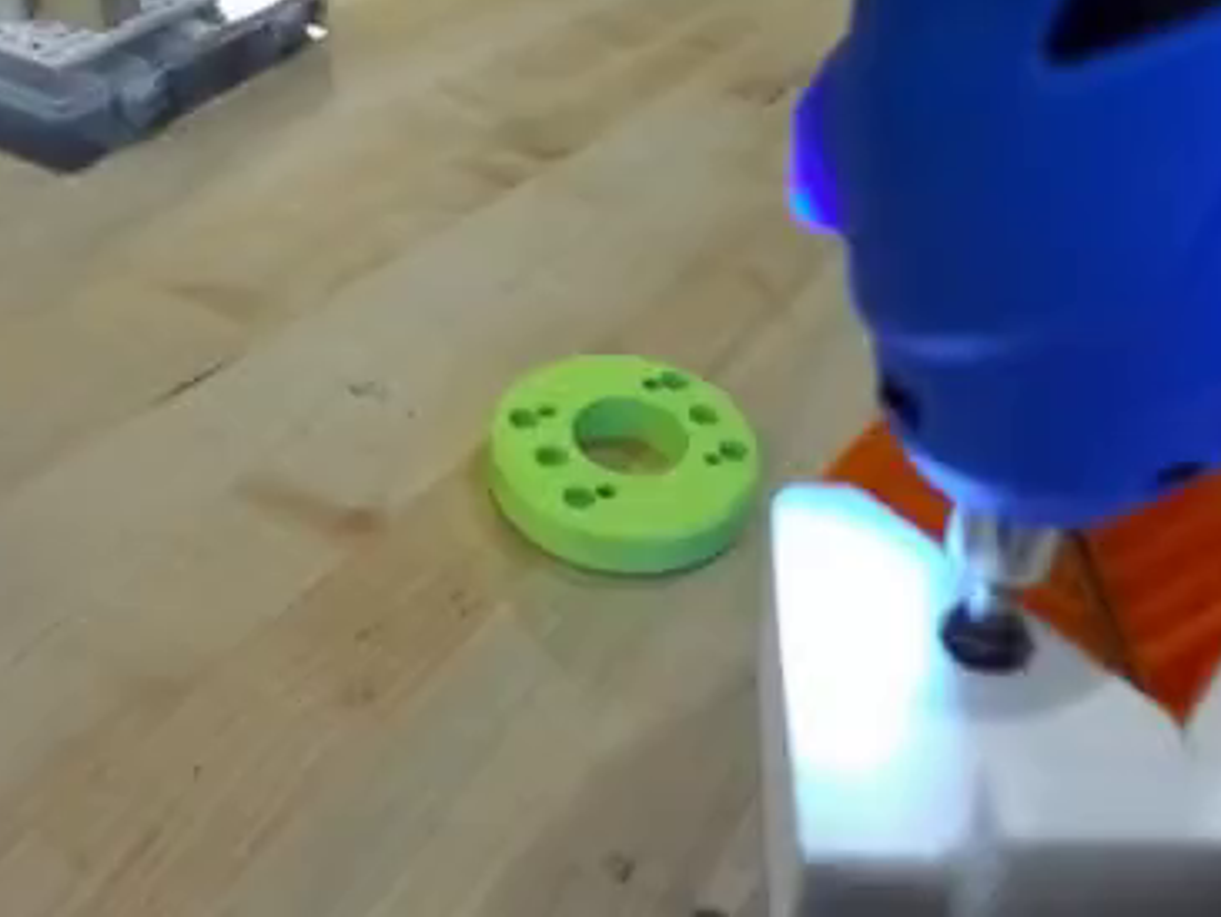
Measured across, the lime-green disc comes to 8.6 centimetres.
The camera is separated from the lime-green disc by 41.8 centimetres.
